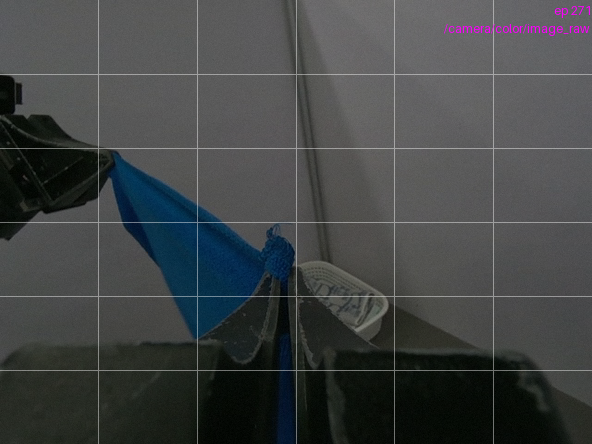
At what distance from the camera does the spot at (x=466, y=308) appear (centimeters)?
84.3
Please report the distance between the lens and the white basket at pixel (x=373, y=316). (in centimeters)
93.6
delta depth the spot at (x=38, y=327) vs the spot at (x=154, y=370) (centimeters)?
73.7
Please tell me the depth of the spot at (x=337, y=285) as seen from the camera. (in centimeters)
107.0
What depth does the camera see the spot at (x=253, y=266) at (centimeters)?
16.5
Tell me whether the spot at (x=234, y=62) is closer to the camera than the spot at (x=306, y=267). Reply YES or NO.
YES
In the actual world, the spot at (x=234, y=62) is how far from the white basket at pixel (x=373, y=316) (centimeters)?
72.6
